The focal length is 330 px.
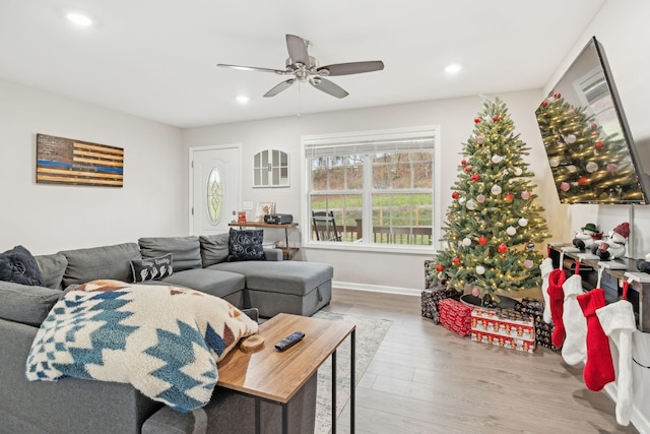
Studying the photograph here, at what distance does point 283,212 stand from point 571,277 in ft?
12.7

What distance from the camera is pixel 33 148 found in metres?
3.91

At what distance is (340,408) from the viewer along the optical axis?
2.02 m

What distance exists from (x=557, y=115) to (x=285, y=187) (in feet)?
12.0

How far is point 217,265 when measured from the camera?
3.94 metres

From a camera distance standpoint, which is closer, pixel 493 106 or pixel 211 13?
pixel 211 13

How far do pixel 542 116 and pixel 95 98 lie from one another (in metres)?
4.97

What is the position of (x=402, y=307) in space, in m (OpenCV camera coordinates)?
(0.92, 1.07, 3.94)

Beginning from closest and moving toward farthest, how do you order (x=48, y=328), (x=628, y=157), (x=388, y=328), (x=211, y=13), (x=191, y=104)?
(x=48, y=328)
(x=628, y=157)
(x=211, y=13)
(x=388, y=328)
(x=191, y=104)

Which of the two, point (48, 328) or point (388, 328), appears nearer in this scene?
point (48, 328)

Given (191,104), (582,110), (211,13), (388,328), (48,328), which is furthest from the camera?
(191,104)

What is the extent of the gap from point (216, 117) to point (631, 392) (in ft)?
17.7

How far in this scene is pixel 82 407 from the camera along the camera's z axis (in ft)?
3.70

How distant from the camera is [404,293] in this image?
449cm

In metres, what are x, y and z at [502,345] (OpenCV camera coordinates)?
(1.54, 1.11, 2.89)

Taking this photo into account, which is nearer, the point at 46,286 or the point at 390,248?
the point at 46,286

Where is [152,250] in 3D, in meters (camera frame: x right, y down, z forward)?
(-1.82, 0.35, 3.51)

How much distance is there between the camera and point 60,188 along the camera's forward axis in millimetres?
4195

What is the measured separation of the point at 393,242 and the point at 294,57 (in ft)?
9.77

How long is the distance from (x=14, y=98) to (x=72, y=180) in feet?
3.46

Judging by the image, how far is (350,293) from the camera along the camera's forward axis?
15.0 ft

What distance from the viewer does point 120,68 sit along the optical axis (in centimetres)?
336

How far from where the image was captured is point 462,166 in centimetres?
339
